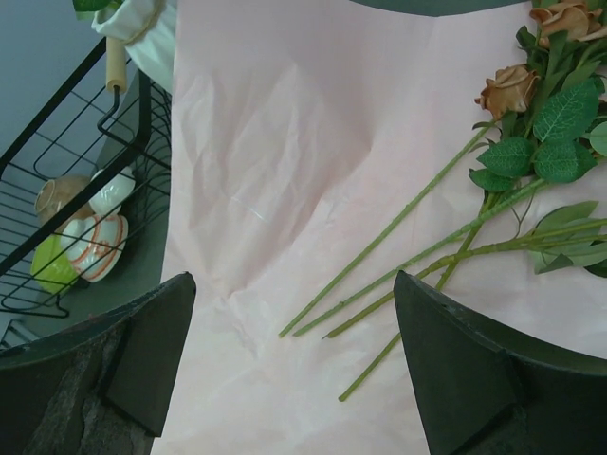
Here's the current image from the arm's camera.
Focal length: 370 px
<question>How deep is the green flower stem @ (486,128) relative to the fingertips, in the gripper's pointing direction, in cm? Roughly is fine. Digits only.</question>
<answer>21</answer>
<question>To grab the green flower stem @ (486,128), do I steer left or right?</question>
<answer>right</answer>
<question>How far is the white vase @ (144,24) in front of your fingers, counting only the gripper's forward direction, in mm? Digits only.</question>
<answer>261</answer>
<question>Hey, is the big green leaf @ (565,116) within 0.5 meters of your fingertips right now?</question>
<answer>yes</answer>
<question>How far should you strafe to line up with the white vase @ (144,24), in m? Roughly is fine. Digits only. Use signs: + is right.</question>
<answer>-0.13</answer>
